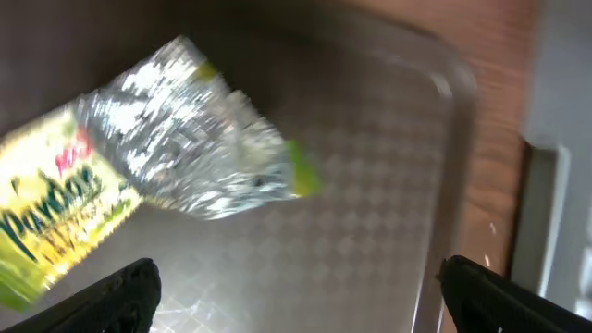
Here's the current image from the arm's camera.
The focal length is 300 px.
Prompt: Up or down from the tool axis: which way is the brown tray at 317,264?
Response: In the tool frame, pointing straight at the brown tray at 317,264 requires the gripper to move down.

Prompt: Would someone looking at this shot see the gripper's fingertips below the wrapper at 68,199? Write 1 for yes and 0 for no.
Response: 1.

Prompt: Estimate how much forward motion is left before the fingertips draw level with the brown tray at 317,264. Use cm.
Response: Around 7.6 centimetres to go.

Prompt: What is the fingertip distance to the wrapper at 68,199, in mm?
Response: The fingertips are 103 millimetres from the wrapper at 68,199.

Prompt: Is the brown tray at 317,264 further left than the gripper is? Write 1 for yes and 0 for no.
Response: 0

